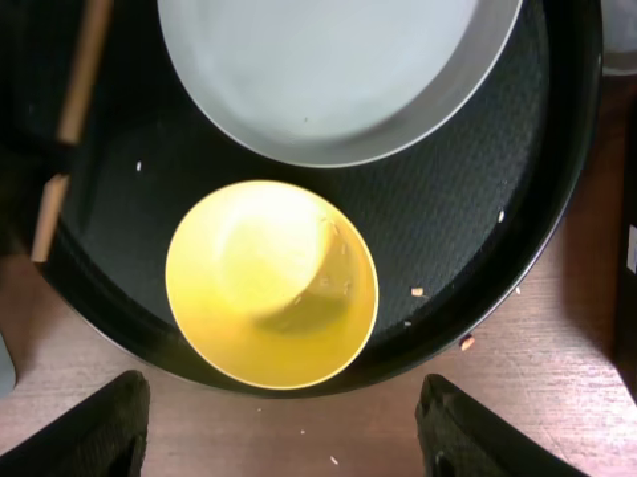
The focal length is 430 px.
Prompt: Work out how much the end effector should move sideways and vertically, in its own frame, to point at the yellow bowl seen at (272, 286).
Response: 0.006 m to the left, then 0.077 m down.

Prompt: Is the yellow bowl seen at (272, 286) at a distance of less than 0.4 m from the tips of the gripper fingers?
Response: Yes.

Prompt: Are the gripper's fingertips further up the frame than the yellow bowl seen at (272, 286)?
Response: No.

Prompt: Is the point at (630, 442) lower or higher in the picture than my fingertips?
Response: Lower.

